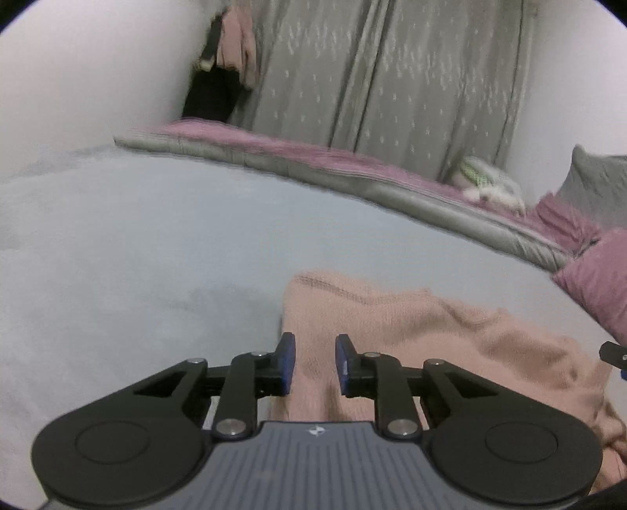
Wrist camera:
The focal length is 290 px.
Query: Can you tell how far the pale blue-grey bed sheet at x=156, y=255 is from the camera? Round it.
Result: 29cm
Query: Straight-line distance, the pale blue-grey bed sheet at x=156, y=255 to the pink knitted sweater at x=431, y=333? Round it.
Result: 29cm
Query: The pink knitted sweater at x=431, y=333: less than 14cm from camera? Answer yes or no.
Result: No
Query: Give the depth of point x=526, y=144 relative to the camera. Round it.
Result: 171cm
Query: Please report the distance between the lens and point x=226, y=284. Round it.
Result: 28cm
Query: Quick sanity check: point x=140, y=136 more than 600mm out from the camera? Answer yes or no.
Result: Yes
